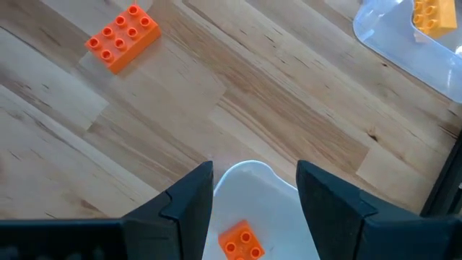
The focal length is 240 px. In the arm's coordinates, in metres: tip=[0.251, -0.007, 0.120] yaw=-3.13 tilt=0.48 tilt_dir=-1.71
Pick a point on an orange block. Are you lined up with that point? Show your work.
Orange block: at (118, 44)
Going straight down, the gripper lands at: (235, 164)
Offset right in the image: about -0.114 m
Offset up in the image: about 0.112 m
Image right, in the arm's axes = (cos(yaw), sin(yaw)) = (cos(-3.13), sin(-3.13)) = (-1.000, -0.012)
Image up, in the arm's axes = (-sin(yaw), cos(yaw)) = (0.012, -1.000)
Move = offset right * image right + offset up * image up = -0.114 * (-1.000, -0.012) + 0.112 * (0.012, -1.000) = (0.115, -0.111) m
Goal = tip + move = (0.251, -0.007) + (0.115, -0.111) = (0.366, -0.118) m
Distance to move = sqrt(0.115^2 + (-0.111)^2) = 0.160 m
Lined up (within 0.02 m)? 0.160 >= 0.02, so no
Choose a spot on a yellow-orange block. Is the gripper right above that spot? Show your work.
Yellow-orange block: at (434, 19)
Going straight down, the gripper lands at: (235, 164)
Offset right in the image: about 0.219 m
Offset up in the image: about 0.160 m
Image right, in the arm's axes = (cos(yaw), sin(yaw)) = (cos(-3.13), sin(-3.13)) = (-1.000, -0.012)
Image up, in the arm's axes = (-sin(yaw), cos(yaw)) = (0.012, -1.000)
Move = offset right * image right + offset up * image up = 0.219 * (-1.000, -0.012) + 0.160 * (0.012, -1.000) = (-0.217, -0.163) m
Goal = tip + move = (0.251, -0.007) + (-0.217, -0.163) = (0.034, -0.170) m
Distance to move = sqrt((-0.217)^2 + (-0.163)^2) = 0.271 m
Lined up (within 0.02 m)? 0.271 >= 0.02, so no
